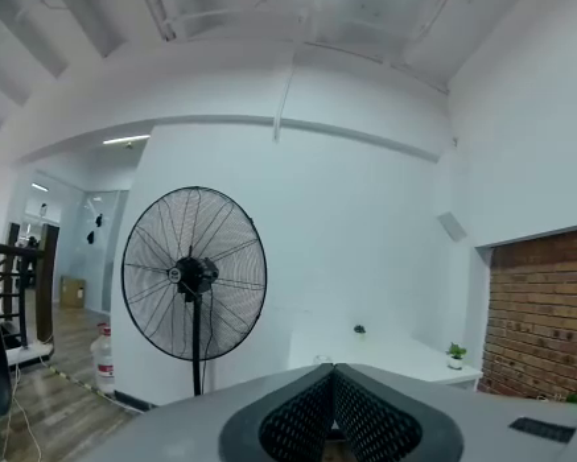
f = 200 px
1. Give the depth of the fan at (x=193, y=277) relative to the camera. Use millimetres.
835 millimetres from the camera.
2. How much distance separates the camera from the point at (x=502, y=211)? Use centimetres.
I'd estimate 79.5 centimetres.
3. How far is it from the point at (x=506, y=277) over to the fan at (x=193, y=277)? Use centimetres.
I get 174.3 centimetres.
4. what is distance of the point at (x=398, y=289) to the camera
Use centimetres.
That's 107.5 centimetres.
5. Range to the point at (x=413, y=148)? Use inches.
Close to 50.2 inches.
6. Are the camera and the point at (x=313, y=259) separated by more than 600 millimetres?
yes
